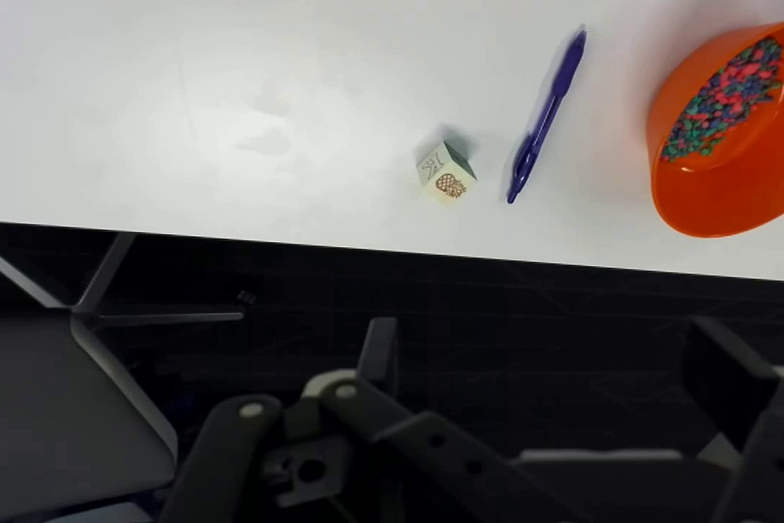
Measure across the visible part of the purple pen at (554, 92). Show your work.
Actual size: about 13.8 cm
Endpoints: (507, 199), (583, 31)
Apparent size = sqrt((583 - 507)^2 + (199 - 31)^2) = 184 px
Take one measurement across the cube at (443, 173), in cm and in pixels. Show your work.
Actual size: about 4.0 cm
Endpoints: (426, 156), (464, 193)
Apparent size = sqrt((464 - 426)^2 + (193 - 156)^2) = 53 px
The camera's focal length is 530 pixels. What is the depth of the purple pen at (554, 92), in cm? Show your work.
Depth = focal length * actual size / apparent size = 530 * 13.8 / 184 = 39.8 cm
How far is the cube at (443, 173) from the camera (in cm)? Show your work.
Depth = focal length * actual size / apparent size = 530 * 4.0 / 53 = 40.0 cm
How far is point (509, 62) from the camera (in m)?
0.377
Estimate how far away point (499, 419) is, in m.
2.099
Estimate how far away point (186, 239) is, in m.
1.249
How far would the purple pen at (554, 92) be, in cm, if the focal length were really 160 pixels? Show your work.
Depth = focal length * actual size / apparent size = 160 * 13.8 / 184 = 12.0 cm
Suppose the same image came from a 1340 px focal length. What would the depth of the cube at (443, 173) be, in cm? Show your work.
Depth = focal length * actual size / apparent size = 1340 * 4.0 / 53 = 101.1 cm
